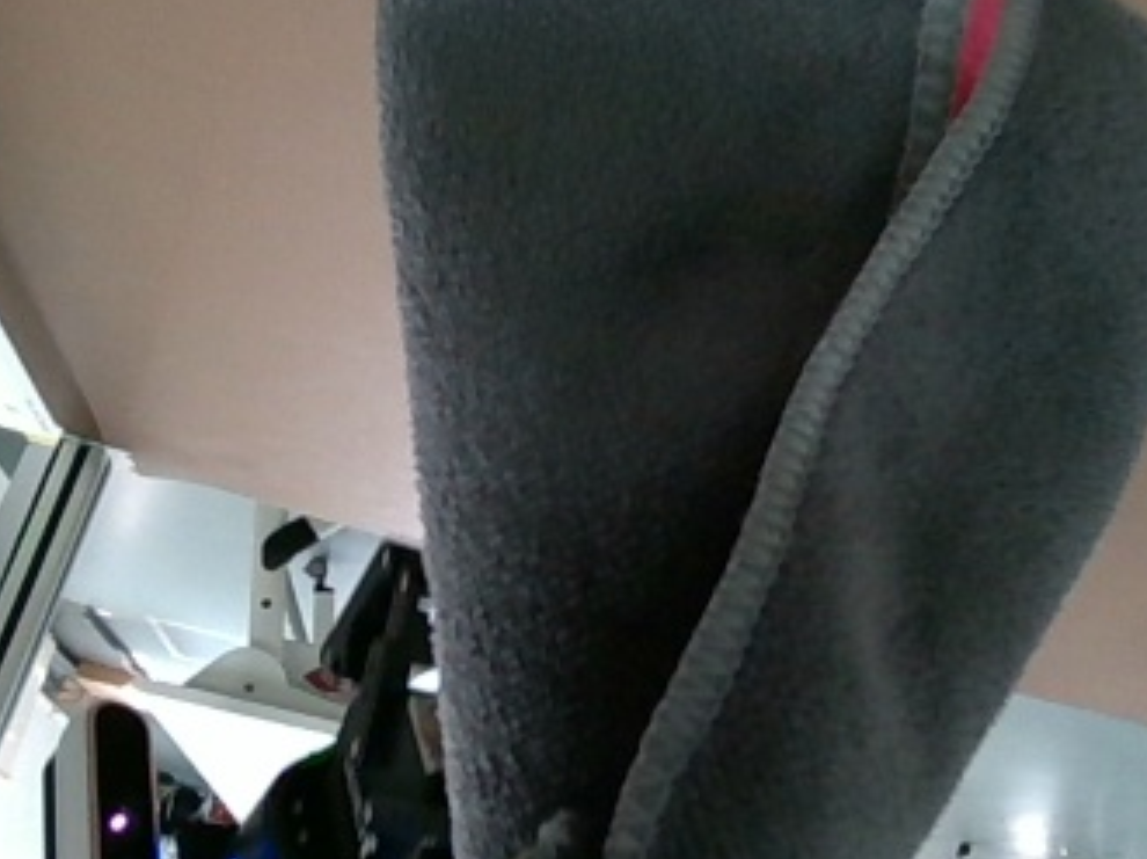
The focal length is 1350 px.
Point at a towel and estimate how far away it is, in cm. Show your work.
Location: (804, 193)
Edge pixels: (423, 500), (1146, 426)
Span in pixels = √((1146 - 423)² + (500 - 426)²) = 727 px
Actual span ≈ 9.8 cm
Depth = focal length × actual span / span in pixels = 1350 × 9.8 / 727 = 18.2 cm
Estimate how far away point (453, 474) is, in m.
0.180
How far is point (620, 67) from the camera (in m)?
0.185
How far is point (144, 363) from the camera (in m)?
1.037
